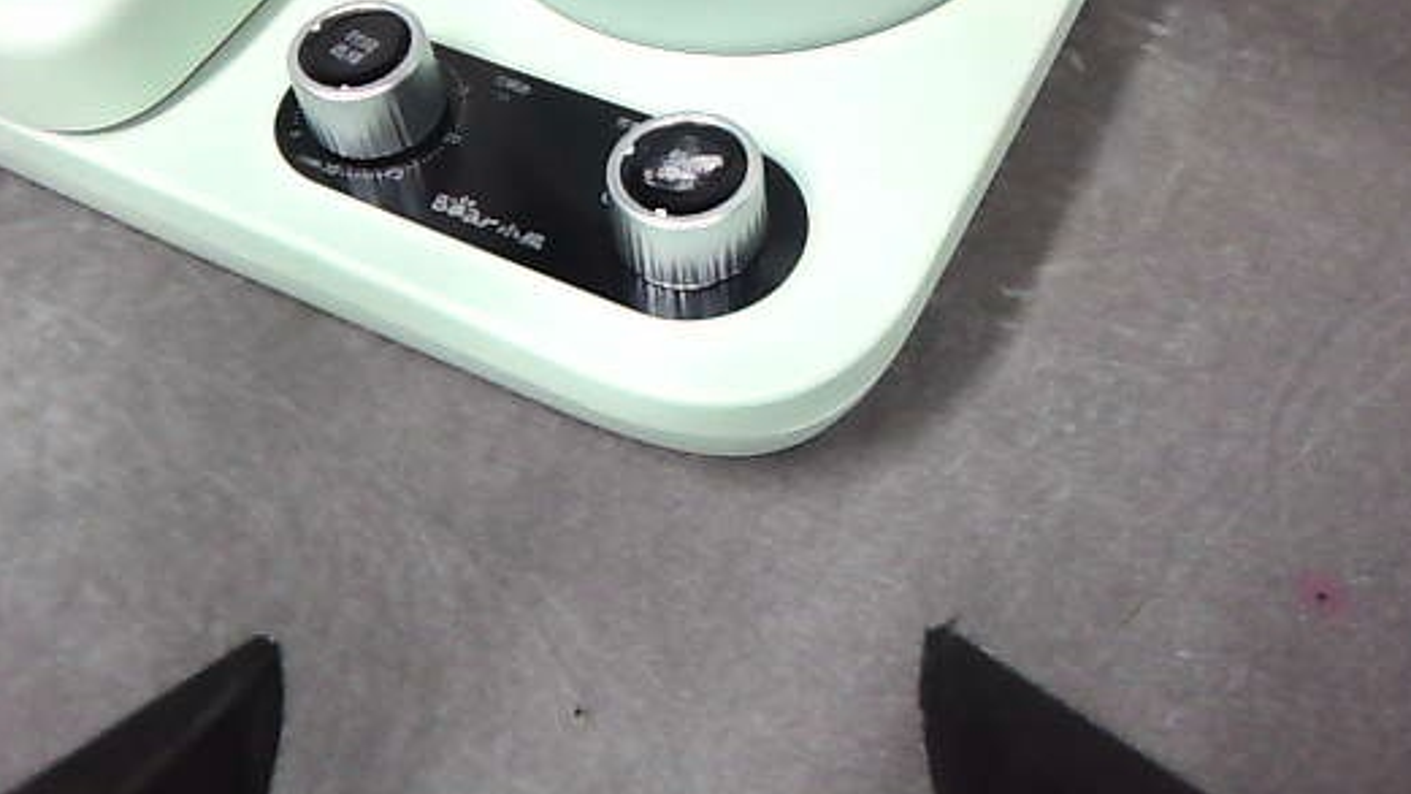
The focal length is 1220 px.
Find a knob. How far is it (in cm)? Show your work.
Location: (364, 66)
Edge pixels: (342, 5), (392, 154)
Span in the image = sqrt((392 - 342)**2 + (154 - 5)**2) = 157 px
True span ~ 3.7 cm
Distance = focal length * true span / span in the image = 1220 * 3.7 / 157 = 28.8 cm
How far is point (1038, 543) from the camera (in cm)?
28.0
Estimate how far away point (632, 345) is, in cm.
25.5
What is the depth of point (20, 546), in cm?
30.9
